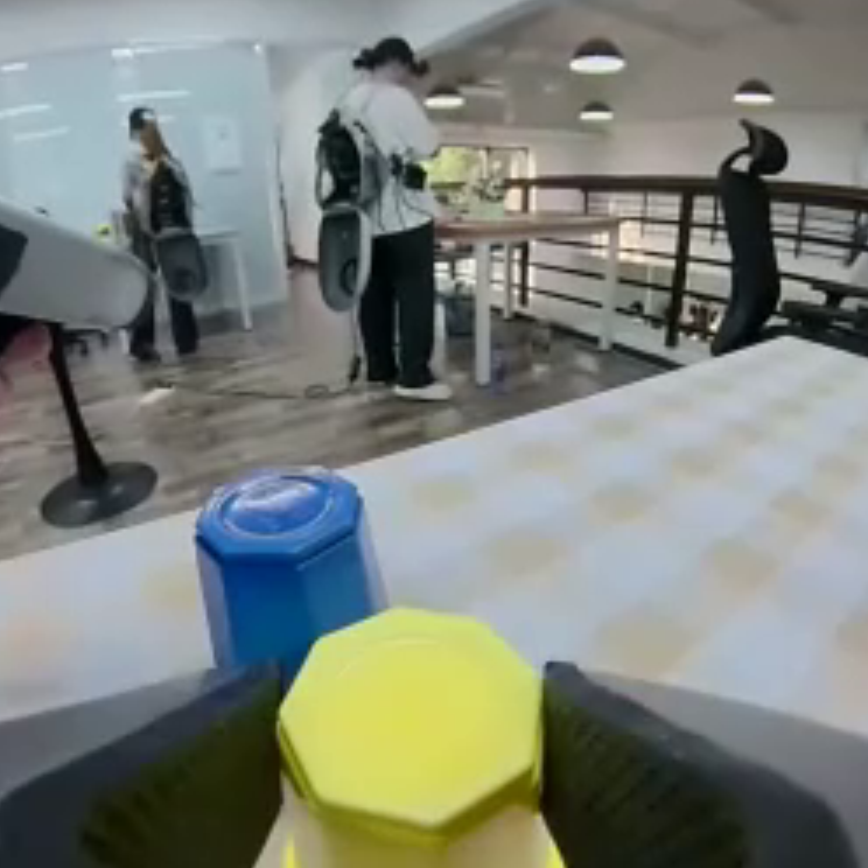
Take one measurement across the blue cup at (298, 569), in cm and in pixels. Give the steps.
True size ≈ 4.6 cm
Edges: (205, 587), (373, 555)
Size in pixels = sqrt((373 - 205)^2 + (587 - 555)^2) = 171 px
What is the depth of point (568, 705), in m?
0.079
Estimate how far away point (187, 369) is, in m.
3.000
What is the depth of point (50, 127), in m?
3.406
